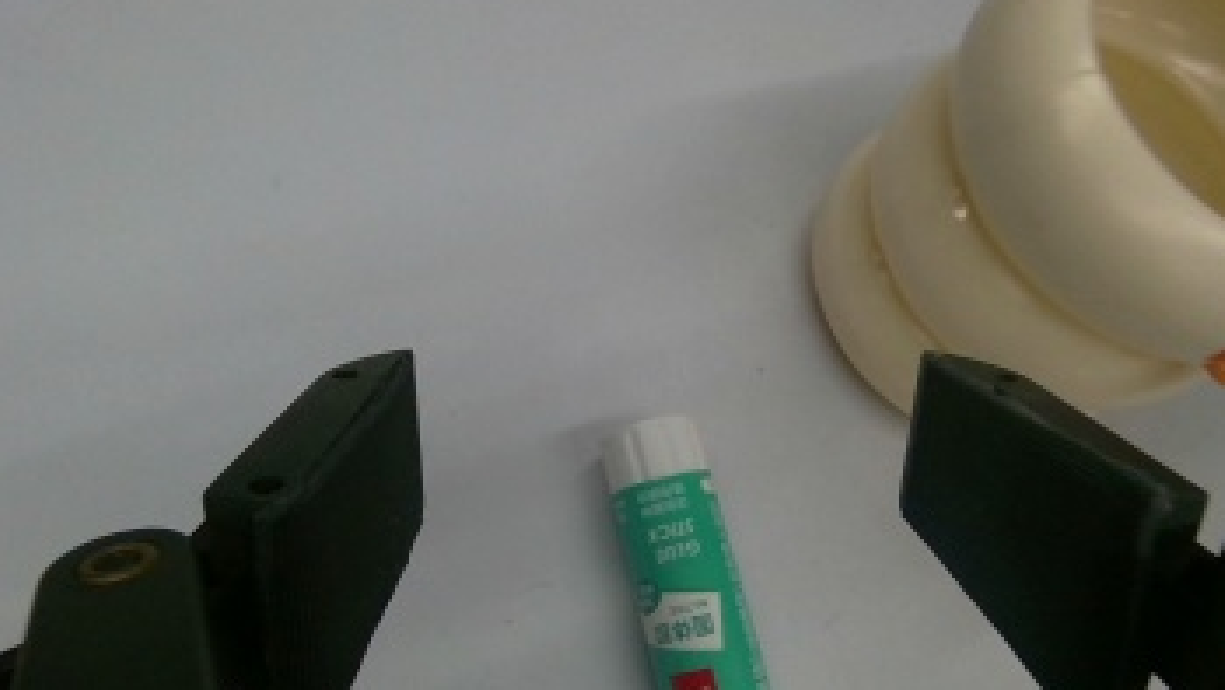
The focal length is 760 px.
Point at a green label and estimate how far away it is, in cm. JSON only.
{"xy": [705, 663], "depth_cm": 16.7}
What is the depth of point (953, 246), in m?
0.167
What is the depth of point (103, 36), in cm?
20.5
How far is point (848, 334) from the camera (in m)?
0.210
